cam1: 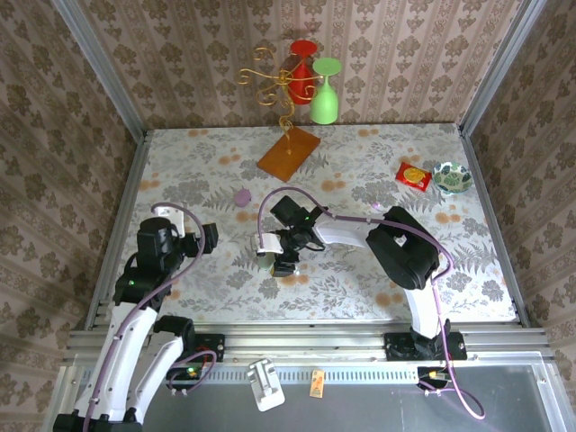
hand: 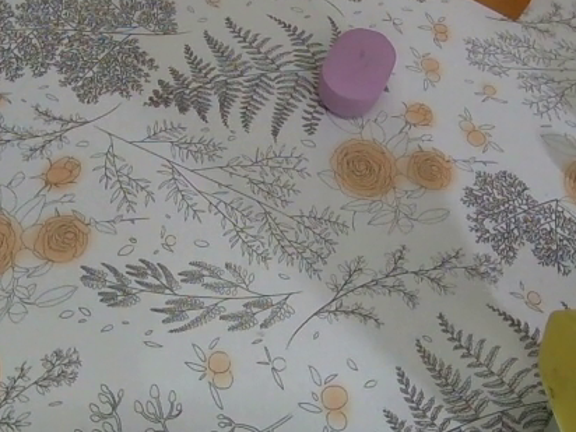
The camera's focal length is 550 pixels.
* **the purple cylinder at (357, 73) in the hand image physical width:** 1.6 in
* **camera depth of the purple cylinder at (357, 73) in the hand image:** 13.0 in
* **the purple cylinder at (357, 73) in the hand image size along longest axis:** 2.4 in
